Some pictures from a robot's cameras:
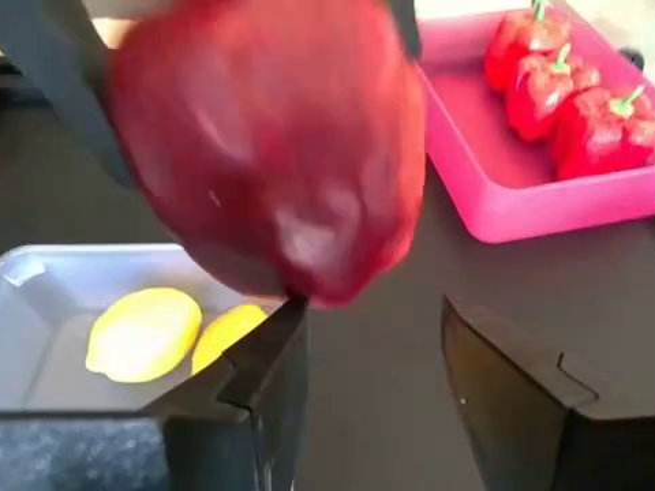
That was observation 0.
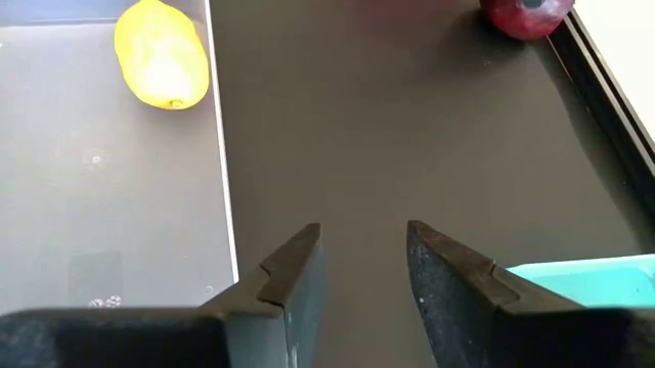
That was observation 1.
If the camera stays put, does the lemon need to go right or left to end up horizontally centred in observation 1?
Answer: Right.
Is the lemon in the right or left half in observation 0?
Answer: Left.
